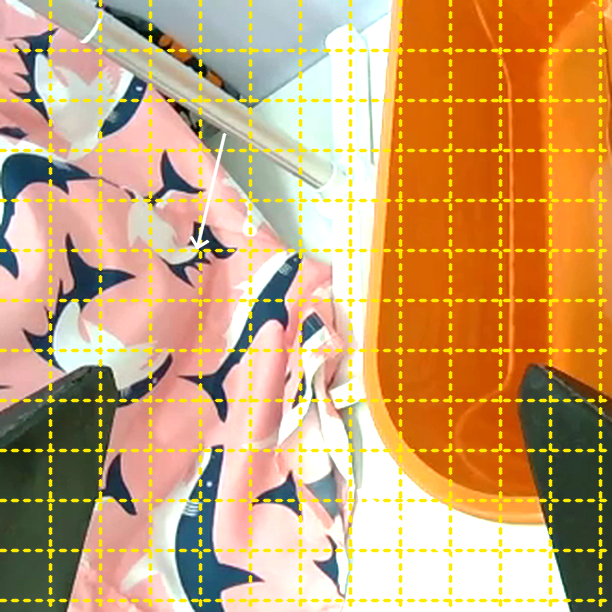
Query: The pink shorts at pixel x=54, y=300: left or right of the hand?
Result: Left!
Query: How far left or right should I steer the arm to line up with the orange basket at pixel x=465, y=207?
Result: About 7.9 cm to the right, I think.
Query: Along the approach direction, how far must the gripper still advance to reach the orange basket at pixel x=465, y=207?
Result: About 20.2 cm, forward only.
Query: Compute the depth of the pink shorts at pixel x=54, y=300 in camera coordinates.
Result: About 47.3 cm from the camera.
